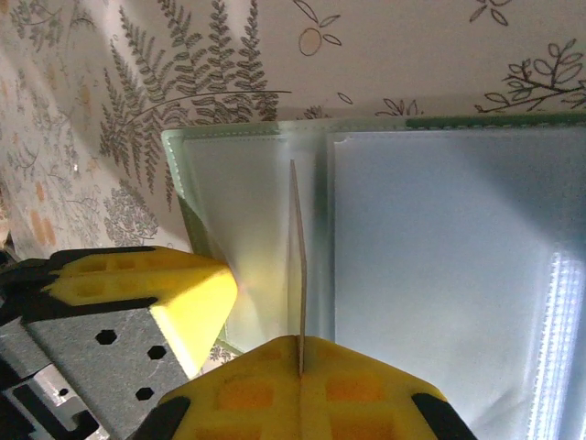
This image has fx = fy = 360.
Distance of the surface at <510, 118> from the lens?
79 millimeters from the camera.

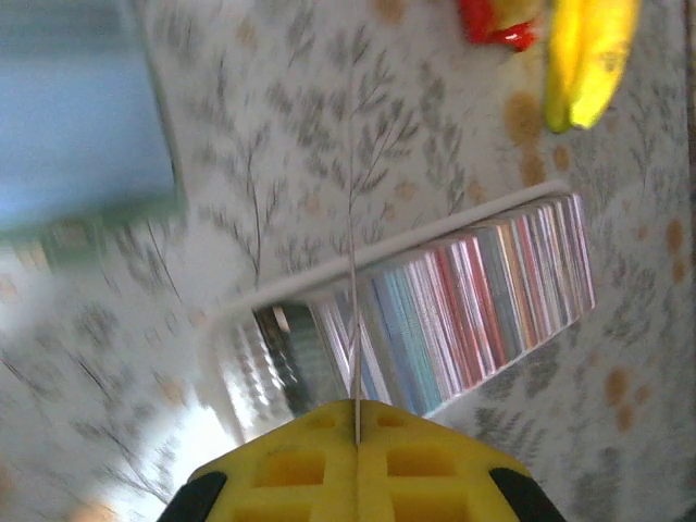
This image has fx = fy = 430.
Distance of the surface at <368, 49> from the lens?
261 millimeters from the camera.

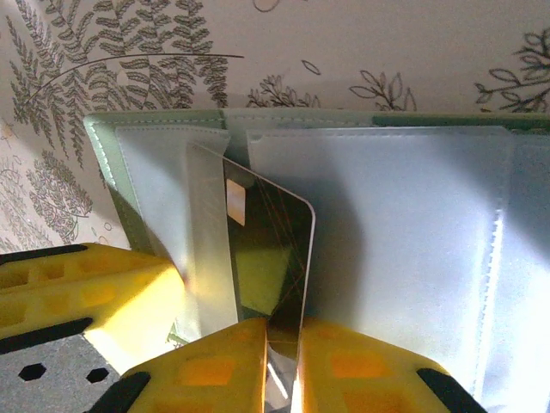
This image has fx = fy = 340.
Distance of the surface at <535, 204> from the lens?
64 millimeters from the camera.

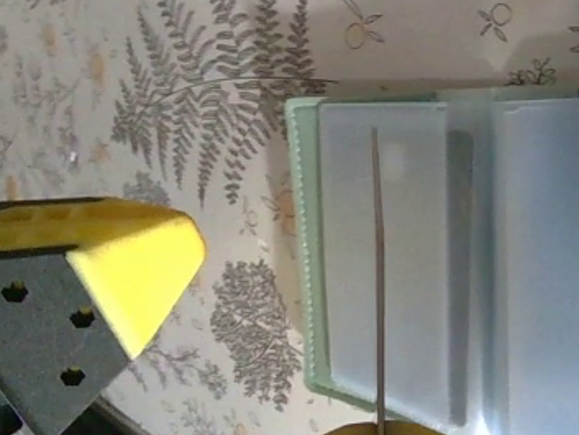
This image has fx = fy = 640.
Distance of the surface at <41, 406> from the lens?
183 millimeters from the camera.

